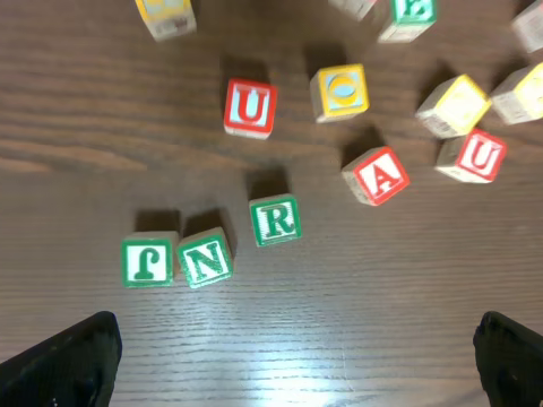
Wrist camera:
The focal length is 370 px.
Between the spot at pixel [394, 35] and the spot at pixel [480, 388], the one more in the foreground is the spot at pixel [394, 35].
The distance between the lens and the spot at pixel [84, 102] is 25.1 cm.
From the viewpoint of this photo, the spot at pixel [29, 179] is 25.2 cm away.
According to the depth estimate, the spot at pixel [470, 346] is 28.8 cm from the camera.
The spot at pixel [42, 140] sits 25.1 cm from the camera.
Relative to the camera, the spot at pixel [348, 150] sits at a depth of 26.8 cm.
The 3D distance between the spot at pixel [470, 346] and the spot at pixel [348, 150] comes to 18.9 cm.
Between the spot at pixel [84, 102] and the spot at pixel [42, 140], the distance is 3.7 cm.
